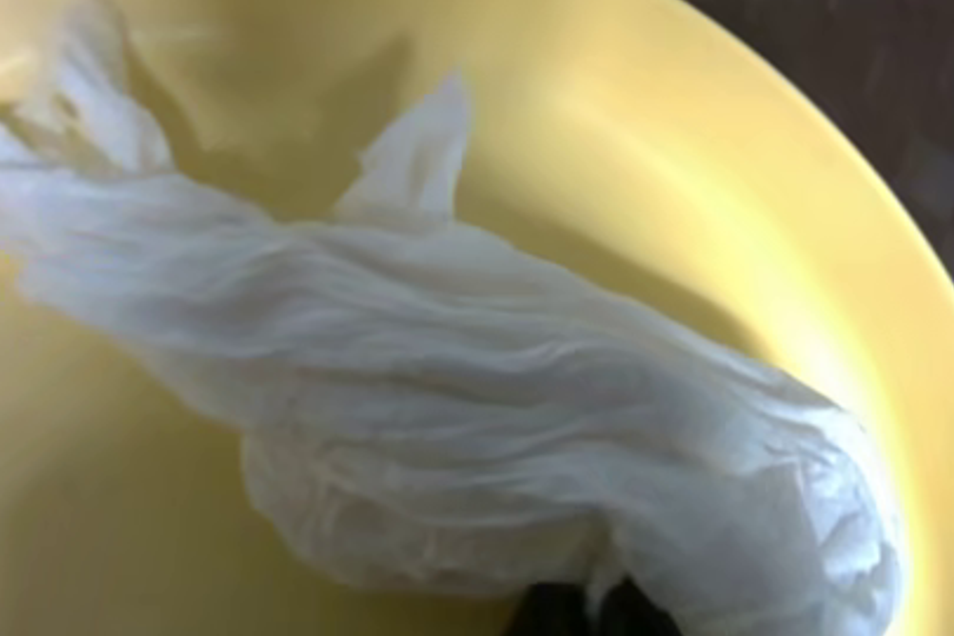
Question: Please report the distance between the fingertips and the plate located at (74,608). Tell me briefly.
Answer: Around 0.059 m, I'd say.

